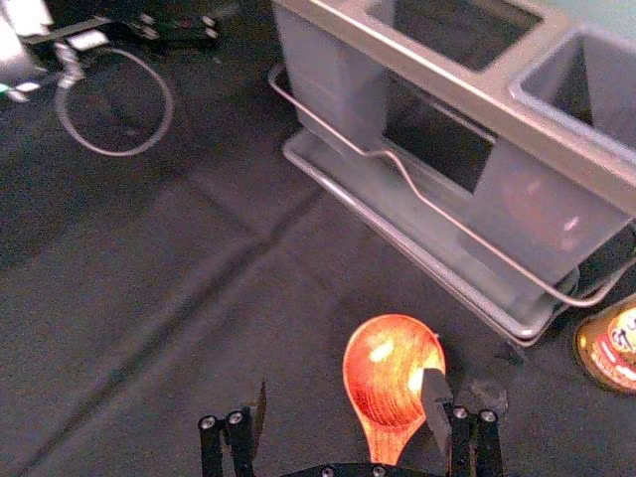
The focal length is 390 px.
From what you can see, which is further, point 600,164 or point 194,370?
point 194,370

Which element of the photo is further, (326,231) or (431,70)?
(326,231)

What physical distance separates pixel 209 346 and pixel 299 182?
15.1cm

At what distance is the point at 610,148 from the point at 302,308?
8.12 inches

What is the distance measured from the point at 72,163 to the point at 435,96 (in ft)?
1.144

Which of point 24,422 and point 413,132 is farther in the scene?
point 413,132

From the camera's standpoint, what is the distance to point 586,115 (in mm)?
174

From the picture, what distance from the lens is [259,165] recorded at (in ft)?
1.141

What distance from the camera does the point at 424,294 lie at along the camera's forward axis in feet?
0.916

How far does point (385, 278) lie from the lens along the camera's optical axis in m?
0.288

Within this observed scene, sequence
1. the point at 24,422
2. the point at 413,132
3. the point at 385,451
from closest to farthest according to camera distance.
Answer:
the point at 385,451 < the point at 24,422 < the point at 413,132

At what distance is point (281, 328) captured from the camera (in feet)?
0.917

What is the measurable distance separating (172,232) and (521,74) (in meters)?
0.272

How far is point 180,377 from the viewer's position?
0.889 feet

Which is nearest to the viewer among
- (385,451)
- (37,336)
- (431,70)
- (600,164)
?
(600,164)

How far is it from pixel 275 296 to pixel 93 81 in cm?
32.6

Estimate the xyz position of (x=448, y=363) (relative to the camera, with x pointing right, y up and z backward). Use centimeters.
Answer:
(8.7, -8.2, -25.7)

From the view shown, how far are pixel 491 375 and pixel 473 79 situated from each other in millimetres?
187

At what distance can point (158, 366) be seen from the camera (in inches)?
10.86

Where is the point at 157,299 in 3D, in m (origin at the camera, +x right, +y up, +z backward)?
(-0.122, -0.046, -0.299)

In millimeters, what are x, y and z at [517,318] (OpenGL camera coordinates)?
(129, -51, -250)

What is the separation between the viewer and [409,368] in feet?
0.787

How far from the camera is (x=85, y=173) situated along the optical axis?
36.1 centimetres
